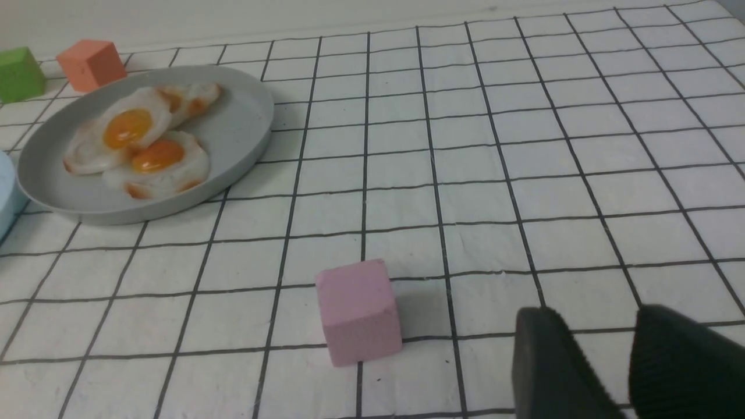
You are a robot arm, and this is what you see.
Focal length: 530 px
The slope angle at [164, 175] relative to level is 1°.
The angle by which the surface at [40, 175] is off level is 38°.
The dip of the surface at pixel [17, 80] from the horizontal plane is 83°.
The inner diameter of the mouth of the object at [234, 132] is 18 centimetres.
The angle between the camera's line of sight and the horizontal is 42°.
